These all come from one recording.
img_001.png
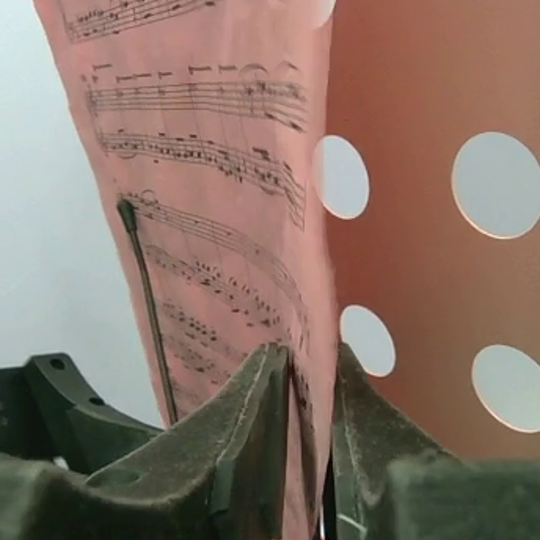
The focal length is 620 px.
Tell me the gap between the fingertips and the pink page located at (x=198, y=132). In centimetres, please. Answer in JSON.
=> {"value_cm": 5.9}
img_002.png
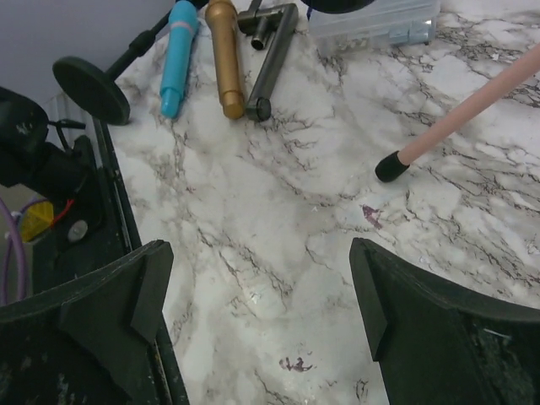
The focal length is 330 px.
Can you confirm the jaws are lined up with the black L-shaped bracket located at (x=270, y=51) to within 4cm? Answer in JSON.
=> {"value": false}
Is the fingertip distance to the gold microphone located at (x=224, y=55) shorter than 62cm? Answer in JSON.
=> {"value": true}
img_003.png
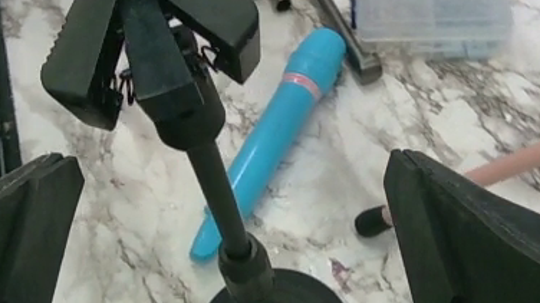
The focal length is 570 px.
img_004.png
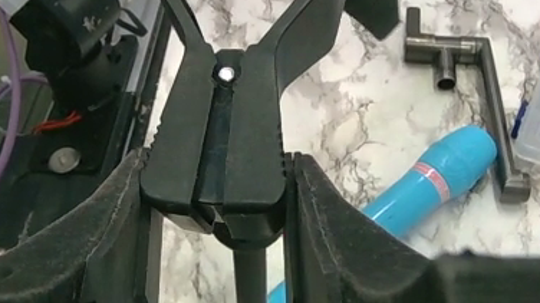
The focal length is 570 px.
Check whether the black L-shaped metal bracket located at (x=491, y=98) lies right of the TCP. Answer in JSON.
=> {"value": true}
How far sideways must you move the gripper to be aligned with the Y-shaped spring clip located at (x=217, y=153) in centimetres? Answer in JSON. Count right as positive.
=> {"right_cm": -0.2}
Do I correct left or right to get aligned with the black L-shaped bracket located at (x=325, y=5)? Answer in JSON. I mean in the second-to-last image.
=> {"value": "right"}
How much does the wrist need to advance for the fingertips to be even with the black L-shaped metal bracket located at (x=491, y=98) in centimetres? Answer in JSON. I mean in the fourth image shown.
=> {"value_cm": 24.5}
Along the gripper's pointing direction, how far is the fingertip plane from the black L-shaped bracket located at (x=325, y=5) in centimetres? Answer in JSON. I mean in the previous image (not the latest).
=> {"value_cm": 35.0}
